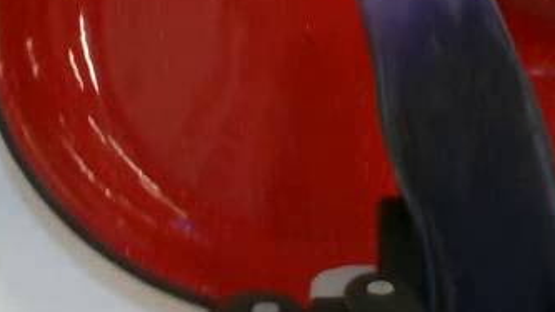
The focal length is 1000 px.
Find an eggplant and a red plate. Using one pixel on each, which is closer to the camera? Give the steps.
Eggplant: at (469, 167), depth ≈ 17.0 cm
Red plate: at (134, 14), depth ≈ 36.7 cm
Depths: 17.0 < 36.7
Closer: eggplant
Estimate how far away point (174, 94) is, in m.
0.357
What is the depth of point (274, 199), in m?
0.341
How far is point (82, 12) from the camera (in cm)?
36.3
